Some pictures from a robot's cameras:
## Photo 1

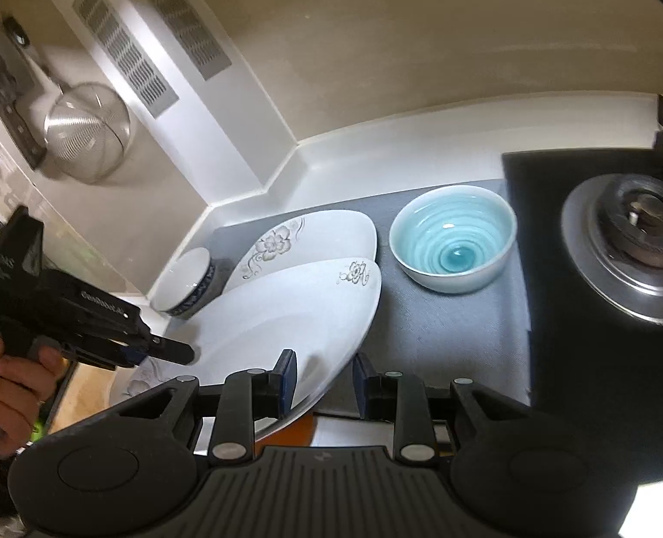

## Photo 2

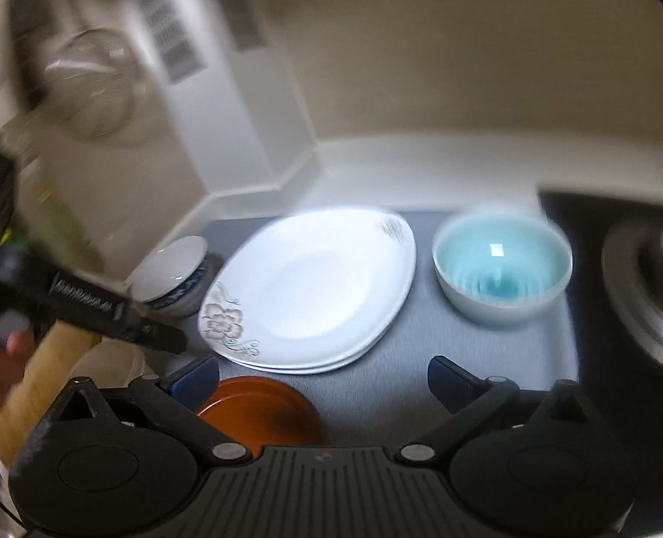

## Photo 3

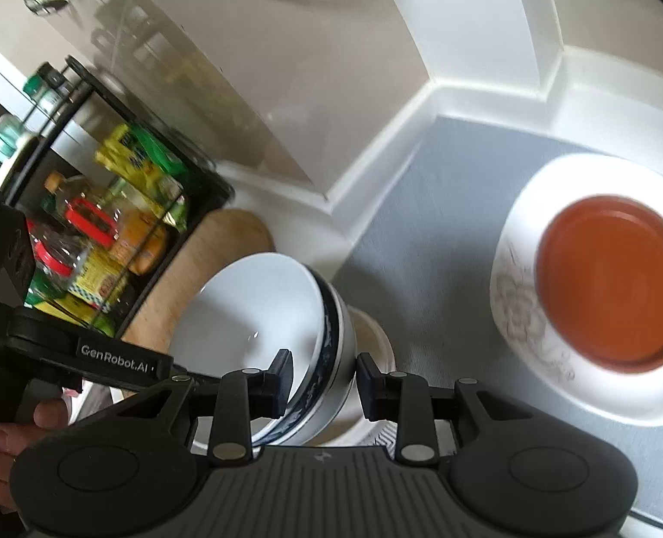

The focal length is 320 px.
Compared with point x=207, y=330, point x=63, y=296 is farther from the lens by twenty-two centimetres.
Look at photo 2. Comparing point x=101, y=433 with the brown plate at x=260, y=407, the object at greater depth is the brown plate at x=260, y=407.
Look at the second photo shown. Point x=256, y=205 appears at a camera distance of forty-eight centimetres.
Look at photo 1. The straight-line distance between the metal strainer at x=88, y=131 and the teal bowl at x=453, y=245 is fifty centimetres.
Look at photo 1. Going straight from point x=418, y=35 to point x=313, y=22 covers sixteen centimetres.
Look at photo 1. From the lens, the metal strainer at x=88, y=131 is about thirty-three centimetres away.
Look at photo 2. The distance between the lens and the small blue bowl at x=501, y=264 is twenty-seven centimetres.
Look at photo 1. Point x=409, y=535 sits three centimetres from the camera.
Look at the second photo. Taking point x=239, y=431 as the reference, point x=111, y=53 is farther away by four centimetres.
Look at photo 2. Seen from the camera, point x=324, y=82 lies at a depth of forty-five centimetres.
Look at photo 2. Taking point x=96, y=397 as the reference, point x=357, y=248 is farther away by twenty-eight centimetres.
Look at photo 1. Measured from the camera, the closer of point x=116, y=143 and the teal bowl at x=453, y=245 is the teal bowl at x=453, y=245.
